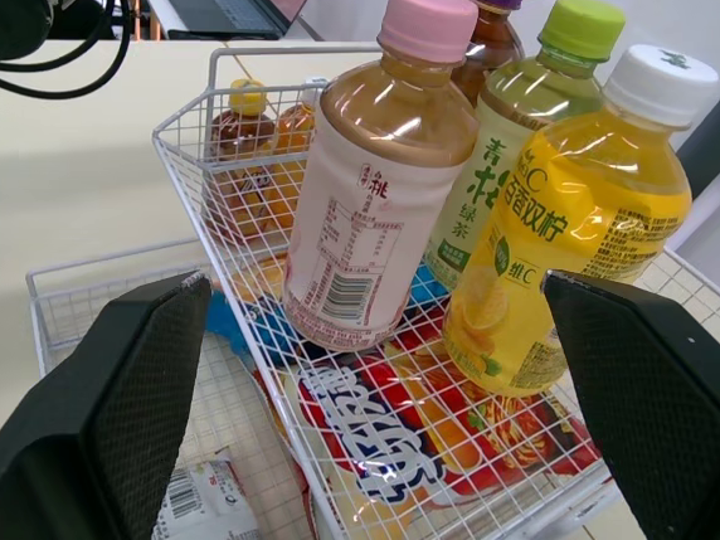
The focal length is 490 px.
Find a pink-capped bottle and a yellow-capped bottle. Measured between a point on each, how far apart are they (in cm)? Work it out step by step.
Pink-capped bottle: pixel (395, 125), depth ≈ 17.5 cm
Yellow-capped bottle: pixel (590, 203), depth ≈ 17.0 cm
Offset across the image ≈ 7.3 cm
Depth offset = 17.5 - 17.0 = 0.5 cm
Distance = √(offset across the image² + depth offset²) = √(7.3² + 0.5²) = 7.3 cm
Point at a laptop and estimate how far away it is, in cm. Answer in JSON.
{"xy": [256, 5], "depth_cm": 112.3}
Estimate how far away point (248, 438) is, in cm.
34.1
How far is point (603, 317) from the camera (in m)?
0.081
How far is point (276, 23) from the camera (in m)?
1.079
